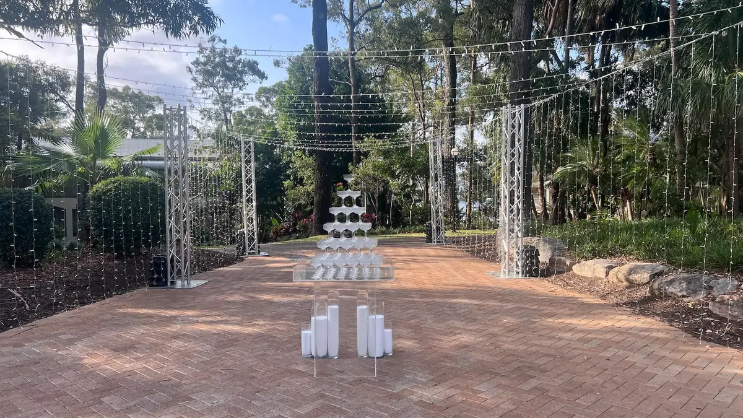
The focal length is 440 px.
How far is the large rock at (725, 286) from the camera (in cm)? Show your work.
Endpoints: (710, 287), (738, 282)
Actual size ≈ 33.4 cm
Size in the image = √((738 - 710)² + (287 - 282)²) = 28 px
Depth = focal length · actual size / size in the image = 440 · 33.4 / 28 = 524.9 cm
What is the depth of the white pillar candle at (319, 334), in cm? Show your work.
Endpoints: (320, 315), (320, 357)
Actual size ≈ 36.0 cm
Size in the image = 357 - 315 = 42 px
Depth = focal length · actual size / size in the image = 440 · 36.0 / 42 = 377.1 cm
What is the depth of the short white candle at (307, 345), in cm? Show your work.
Endpoints: (305, 329), (306, 357)
Actual size ≈ 24.2 cm
Size in the image = √((306 - 305)² + (357 - 329)²) = 28 px
Depth = focal length · actual size / size in the image = 440 · 24.2 / 28 = 380.3 cm
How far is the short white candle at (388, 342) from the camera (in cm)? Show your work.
Endpoints: (388, 329), (388, 355)
Actual size ≈ 23.4 cm
Size in the image = 355 - 329 = 26 px
Depth = focal length · actual size / size in the image = 440 · 23.4 / 26 = 396.0 cm
